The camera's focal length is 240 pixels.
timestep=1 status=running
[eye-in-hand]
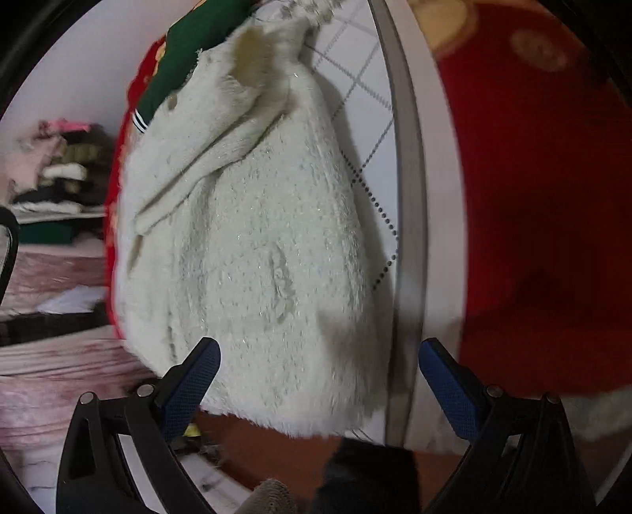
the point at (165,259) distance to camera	34 centimeters
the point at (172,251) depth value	32 centimeters
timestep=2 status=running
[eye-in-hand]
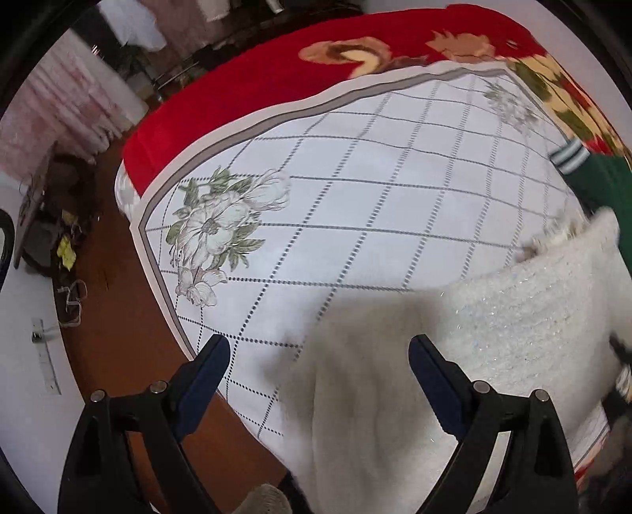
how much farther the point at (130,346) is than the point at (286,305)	62 centimeters
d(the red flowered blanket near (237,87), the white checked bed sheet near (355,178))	26 centimeters
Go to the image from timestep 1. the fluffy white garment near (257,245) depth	21 centimeters
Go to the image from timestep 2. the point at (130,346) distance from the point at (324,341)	115 centimeters
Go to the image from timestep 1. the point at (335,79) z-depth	16 centimeters
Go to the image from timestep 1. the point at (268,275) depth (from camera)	20 centimeters
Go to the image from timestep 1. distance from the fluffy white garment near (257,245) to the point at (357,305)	11 centimeters
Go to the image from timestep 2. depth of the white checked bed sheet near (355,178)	25 centimeters
